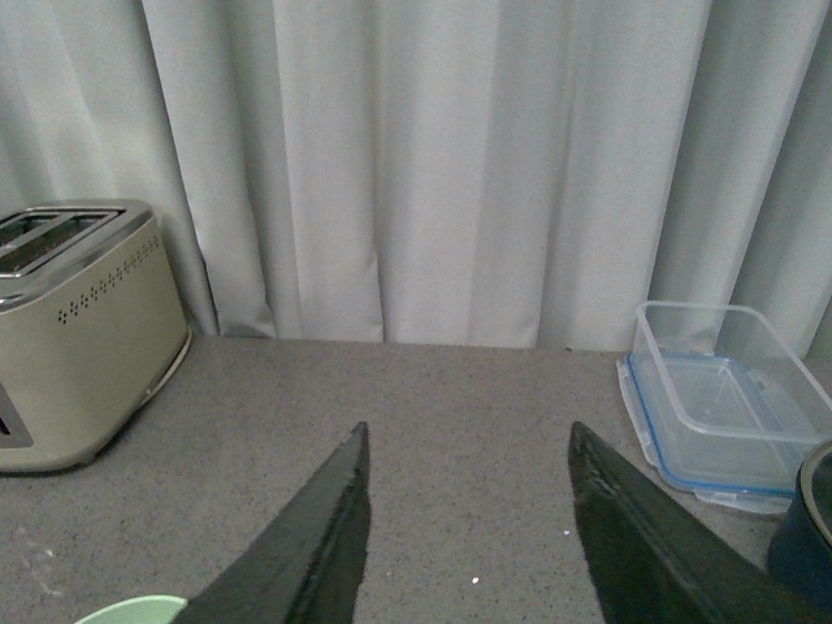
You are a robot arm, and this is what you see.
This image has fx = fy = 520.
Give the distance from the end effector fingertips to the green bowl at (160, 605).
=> That's about 0.26 metres.
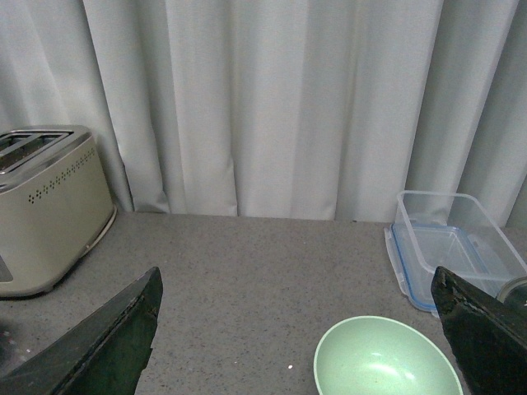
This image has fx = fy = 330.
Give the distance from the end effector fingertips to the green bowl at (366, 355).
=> That's about 0.33 metres.
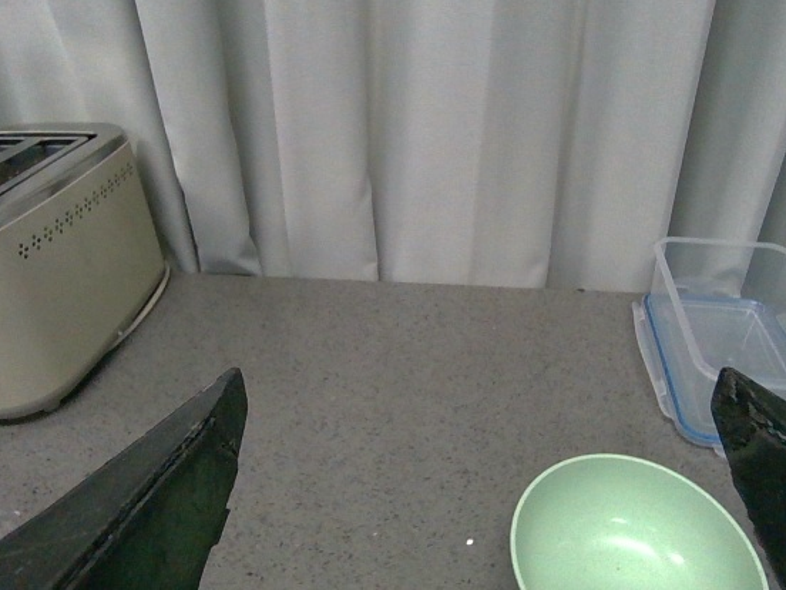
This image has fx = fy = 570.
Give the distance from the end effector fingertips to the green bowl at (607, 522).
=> That's about 0.33 metres.
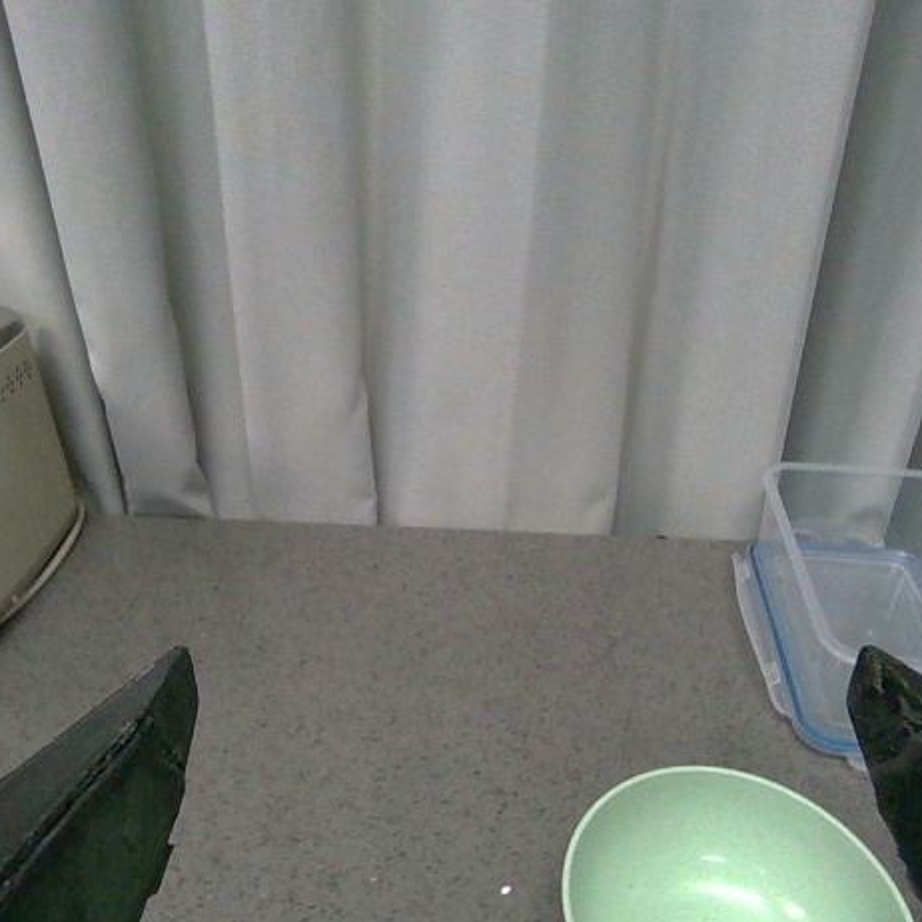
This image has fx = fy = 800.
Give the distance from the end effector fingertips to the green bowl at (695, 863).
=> That's about 0.33 metres.
